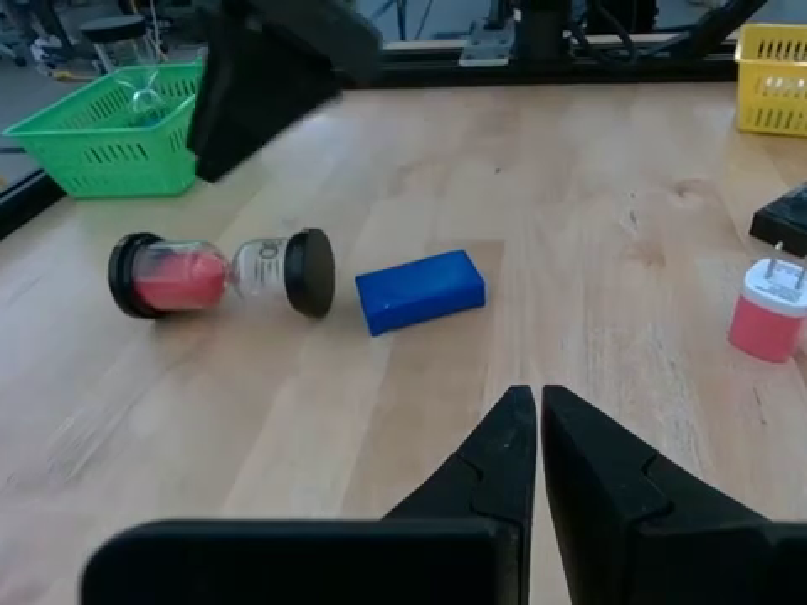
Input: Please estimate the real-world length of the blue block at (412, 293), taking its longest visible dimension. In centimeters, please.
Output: 6.2 cm.
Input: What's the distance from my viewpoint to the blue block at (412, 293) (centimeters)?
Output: It's about 27.3 cm away.
